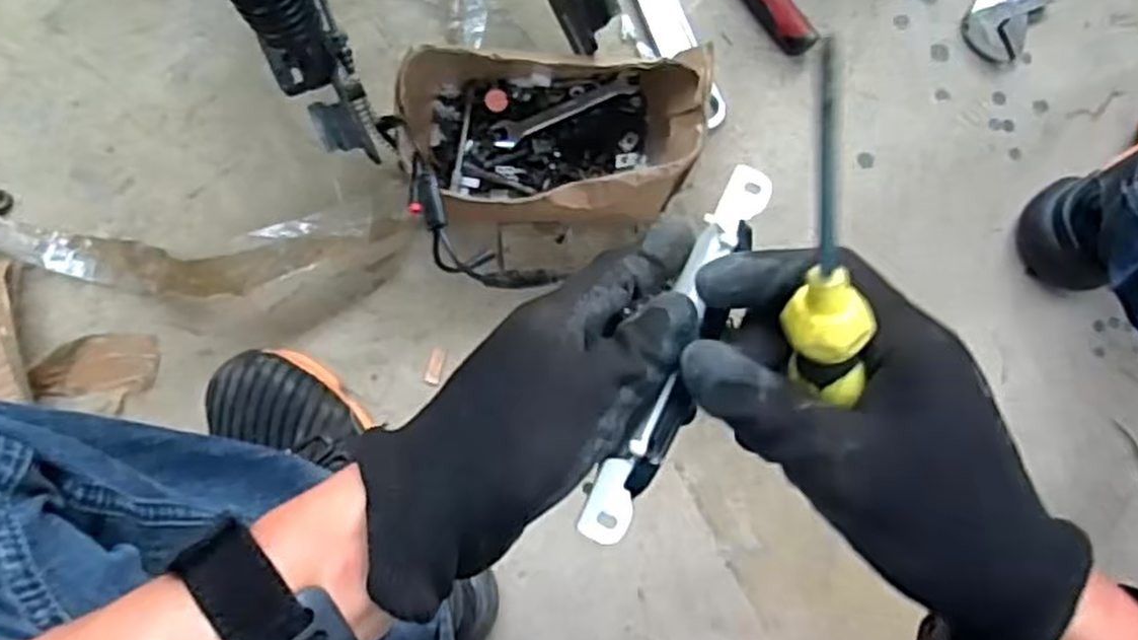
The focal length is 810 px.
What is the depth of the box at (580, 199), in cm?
64.1
